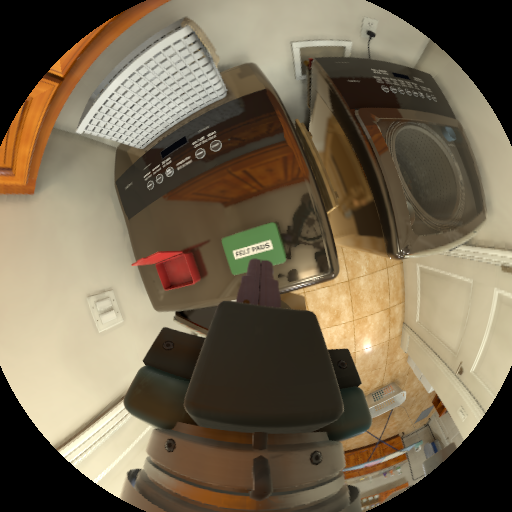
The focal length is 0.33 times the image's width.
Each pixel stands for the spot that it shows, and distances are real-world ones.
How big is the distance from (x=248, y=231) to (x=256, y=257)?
2.38 inches

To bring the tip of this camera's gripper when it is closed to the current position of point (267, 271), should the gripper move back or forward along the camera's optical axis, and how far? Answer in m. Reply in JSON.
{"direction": "back", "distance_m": 0.026}

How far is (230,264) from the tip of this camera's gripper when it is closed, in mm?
232

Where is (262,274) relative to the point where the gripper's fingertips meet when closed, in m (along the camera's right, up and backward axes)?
(0.001, -0.004, 0.032)

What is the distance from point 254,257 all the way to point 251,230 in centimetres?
6.1

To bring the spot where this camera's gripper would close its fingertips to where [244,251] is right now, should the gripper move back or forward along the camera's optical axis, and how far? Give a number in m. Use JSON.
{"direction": "forward", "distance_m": 0.209}

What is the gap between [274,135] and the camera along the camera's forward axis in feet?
1.143

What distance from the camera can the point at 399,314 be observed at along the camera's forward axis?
1204mm

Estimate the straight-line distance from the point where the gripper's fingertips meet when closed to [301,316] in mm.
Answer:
123

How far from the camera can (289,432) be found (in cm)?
2.2

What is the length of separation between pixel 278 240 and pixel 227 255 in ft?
0.405

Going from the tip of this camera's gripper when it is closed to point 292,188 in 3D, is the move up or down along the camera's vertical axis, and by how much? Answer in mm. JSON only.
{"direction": "up", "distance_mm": 172}

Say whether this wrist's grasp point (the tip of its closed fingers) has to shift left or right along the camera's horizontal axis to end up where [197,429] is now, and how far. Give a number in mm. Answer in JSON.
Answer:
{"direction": "left", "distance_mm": 18}

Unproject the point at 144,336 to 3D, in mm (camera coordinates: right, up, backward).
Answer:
(-460, -332, -530)

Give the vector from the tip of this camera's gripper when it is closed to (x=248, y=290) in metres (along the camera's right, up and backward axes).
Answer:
(-0.009, -0.012, 0.058)

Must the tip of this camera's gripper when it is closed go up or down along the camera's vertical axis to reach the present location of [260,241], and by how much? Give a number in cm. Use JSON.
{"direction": "up", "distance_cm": 4.3}

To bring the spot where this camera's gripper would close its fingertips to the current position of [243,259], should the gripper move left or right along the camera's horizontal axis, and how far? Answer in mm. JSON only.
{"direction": "left", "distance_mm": 33}

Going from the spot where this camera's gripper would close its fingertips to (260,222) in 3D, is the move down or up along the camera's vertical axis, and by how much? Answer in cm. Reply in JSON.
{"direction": "up", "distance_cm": 9.3}

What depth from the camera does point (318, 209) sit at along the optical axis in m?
0.369

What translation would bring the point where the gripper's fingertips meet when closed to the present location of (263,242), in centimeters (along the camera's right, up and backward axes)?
(1.2, 4.1, -19.6)
